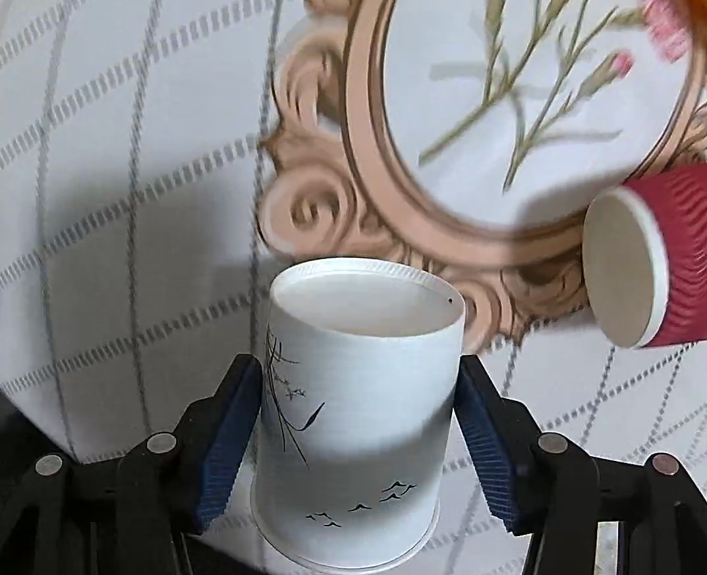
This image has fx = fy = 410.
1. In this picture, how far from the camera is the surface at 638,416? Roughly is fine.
I'd say 0.19 m.
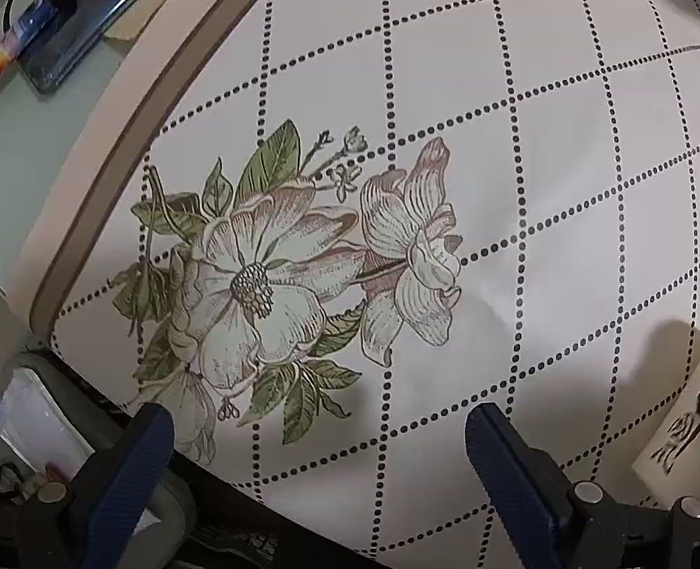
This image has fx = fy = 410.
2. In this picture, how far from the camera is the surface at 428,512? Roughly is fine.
I'd say 0.18 m.
